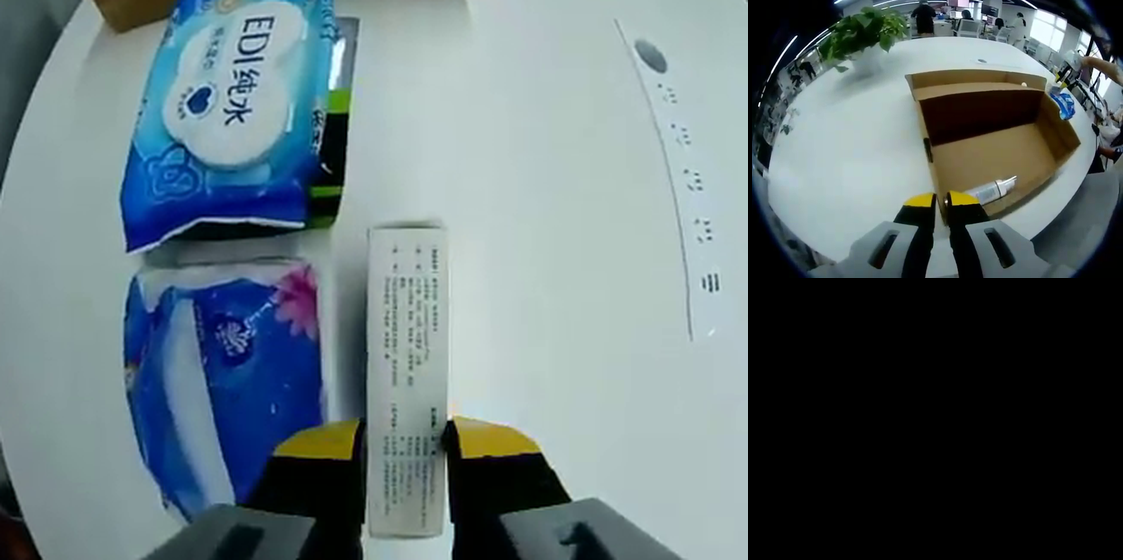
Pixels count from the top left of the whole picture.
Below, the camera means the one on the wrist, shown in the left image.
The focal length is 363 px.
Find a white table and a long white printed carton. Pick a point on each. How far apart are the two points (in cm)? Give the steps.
White table: pixel (542, 201), depth ≈ 20.0 cm
Long white printed carton: pixel (408, 356), depth ≈ 12.1 cm
Gap in the image plane ≈ 10.5 cm
Depth gap = 20.0 − 12.1 = 7.9 cm
Straight-line distance = √(gap in the image plane² + depth gap²) = √(10.5² + 7.9²) = 13.1 cm
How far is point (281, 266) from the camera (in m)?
0.139
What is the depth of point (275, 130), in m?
0.152
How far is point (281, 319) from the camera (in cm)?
13.0
